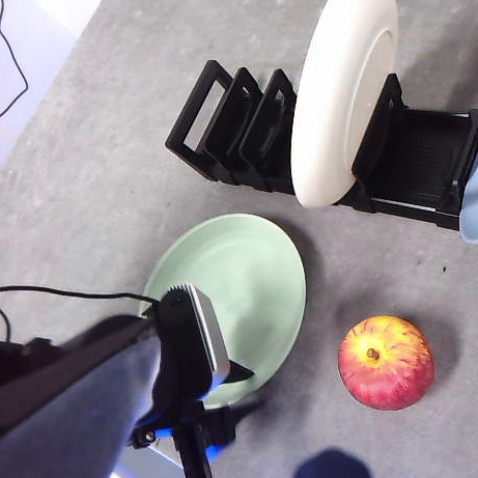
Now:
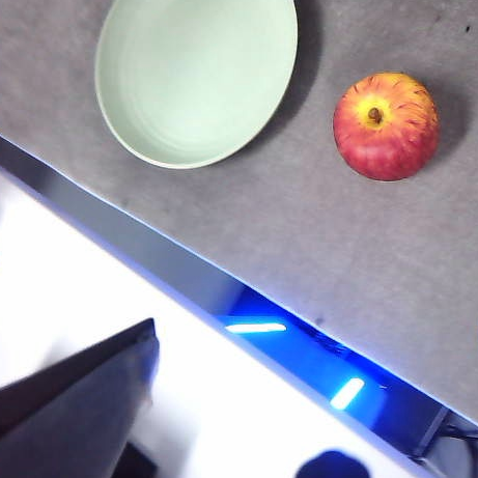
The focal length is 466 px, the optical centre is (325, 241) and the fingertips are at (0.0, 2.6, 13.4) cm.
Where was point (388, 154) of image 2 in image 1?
[388, 389]
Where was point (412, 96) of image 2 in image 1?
[401, 338]
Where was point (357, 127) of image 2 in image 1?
[358, 365]
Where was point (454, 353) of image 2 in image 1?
out of view
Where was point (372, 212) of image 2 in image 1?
[386, 439]
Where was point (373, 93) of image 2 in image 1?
[369, 336]
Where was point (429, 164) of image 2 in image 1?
[431, 389]
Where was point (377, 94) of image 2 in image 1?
[372, 337]
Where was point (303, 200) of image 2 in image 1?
[320, 430]
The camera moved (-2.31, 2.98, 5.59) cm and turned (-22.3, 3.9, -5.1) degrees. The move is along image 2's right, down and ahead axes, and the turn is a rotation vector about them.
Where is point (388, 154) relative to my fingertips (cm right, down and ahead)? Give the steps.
Same point in image 1: (388, 389)
Lens distortion: small
Without the rotation = (388, 389) rotated by (22.3, -3.9, 5.1) degrees = (349, 206)
Shift in y = 206 − 154 = 52 px
Pixels from centre = 206 − 241 = -35 px
Depth = (focal length × move down − pixels from centre × move ahead) / shift = (466 × 2.98 − (-35) × 5.59) / 52 = (1388.68 − (-195.65)) / 52 = 1584.33 / 52 = 30.5 cm
Right of the camera = (x − centre x) × depth / focal length = (388 − 325) × 30.5 / 466 = 4.1 cm
Down from the camera = (y − centre y) × depth / focal length = (154 − 241) × 30.5 / 466 = -5.7 cm
Offset = (right, down, depth) − fingertips = (4.1, -5.7, 30.5) − (0.0, 2.6, 13.4) = (4.1, -8.3, 17.1) cm
If I closed now, would that point be between the fingertips? no
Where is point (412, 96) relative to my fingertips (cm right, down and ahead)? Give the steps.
Same point in image 1: (401, 338)
Lens distortion: small
Without the rotation = (401, 338) rotated by (22.3, -3.9, 5.1) degrees = (367, 159)
Shift in y = 159 − 96 = 63 px
Pixels from centre = 159 − 241 = -82 px
Depth = (focal length × move down − pixels from centre × move ahead) / shift = (466 × 2.98 − (-82) × 5.59) / 63 = (1388.68 − (-458.38)) / 63 = 1847.06 / 63 = 29.3 cm
Right of the camera = (x − centre x) × depth / focal length = (412 − 325) × 29.3 / 466 = 5.5 cm
Down from the camera = (y − centre y) × depth / focal length = (96 − 241) × 29.3 / 466 = -9.1 cm
Offset = (right, down, depth) − fingertips = (5.5, -9.1, 29.3) − (0.0, 2.6, 13.4) = (5.5, -11.7, 15.9) cm
If I closed now, would that point be between the fingertips? no
